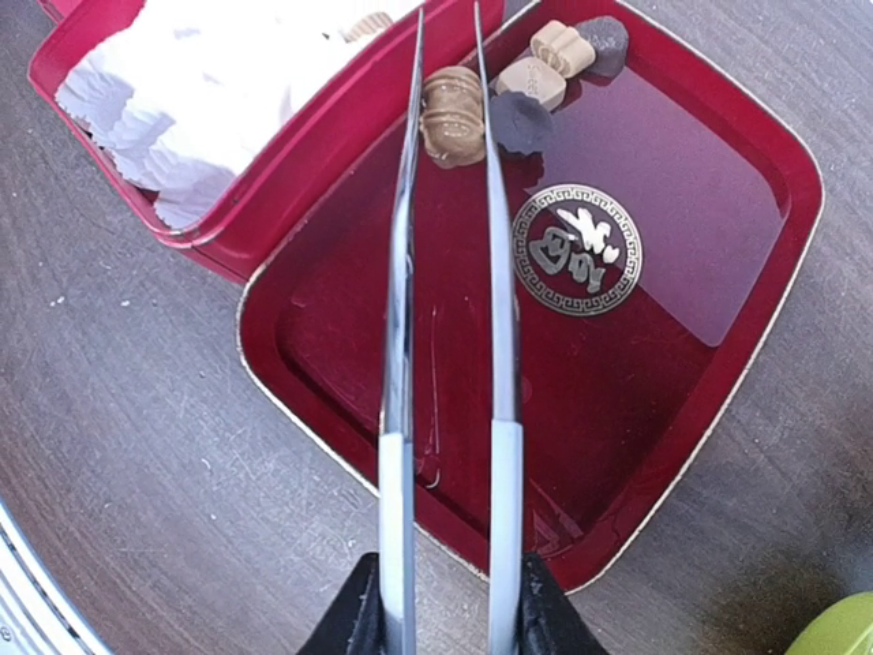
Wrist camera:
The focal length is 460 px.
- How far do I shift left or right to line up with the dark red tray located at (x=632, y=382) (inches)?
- Right by 2.8 in.
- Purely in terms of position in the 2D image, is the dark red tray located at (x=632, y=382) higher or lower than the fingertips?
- Higher.
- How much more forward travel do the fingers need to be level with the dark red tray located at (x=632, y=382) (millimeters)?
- 84 mm.
